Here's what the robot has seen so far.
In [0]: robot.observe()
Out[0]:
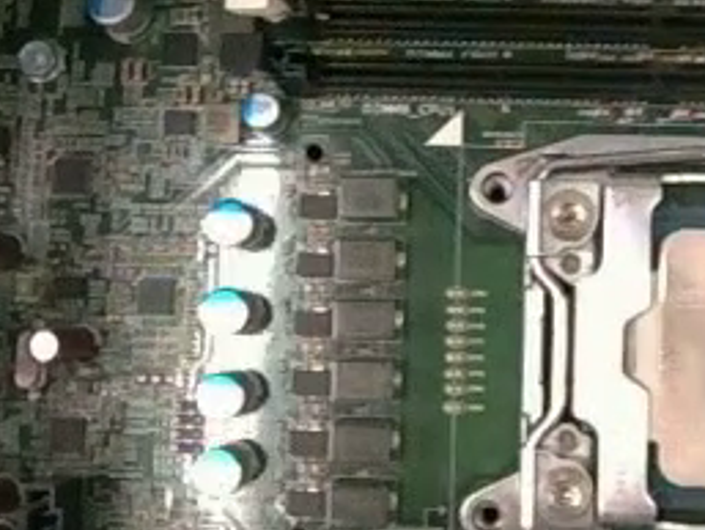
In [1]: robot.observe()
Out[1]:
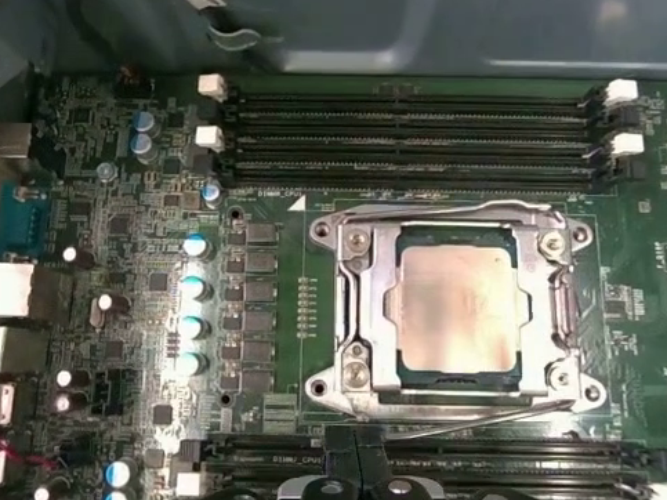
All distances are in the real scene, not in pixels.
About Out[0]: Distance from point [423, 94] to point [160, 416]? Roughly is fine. ~72 millimetres
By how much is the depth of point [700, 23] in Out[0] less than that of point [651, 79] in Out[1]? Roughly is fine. 32 millimetres
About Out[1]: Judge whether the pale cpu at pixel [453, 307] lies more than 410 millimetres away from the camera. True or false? false
